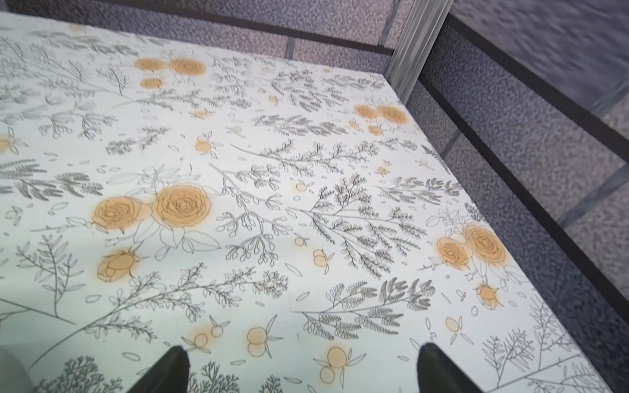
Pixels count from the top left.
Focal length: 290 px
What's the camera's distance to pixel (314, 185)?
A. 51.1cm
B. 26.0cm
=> B
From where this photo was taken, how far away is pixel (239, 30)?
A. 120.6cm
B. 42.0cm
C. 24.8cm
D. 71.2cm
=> B
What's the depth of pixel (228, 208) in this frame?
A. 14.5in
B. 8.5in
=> B
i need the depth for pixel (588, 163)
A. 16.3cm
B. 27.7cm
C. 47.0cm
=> B
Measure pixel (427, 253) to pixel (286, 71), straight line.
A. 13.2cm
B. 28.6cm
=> B
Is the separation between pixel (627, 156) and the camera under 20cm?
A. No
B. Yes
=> A
